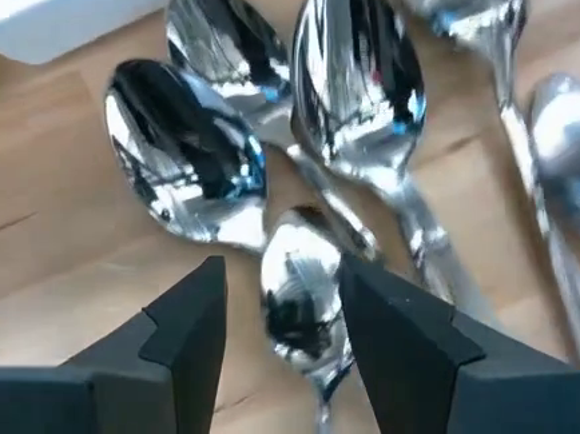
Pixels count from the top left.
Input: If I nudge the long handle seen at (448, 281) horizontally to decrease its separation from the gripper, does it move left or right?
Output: Left
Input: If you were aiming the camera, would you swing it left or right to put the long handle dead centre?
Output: Right
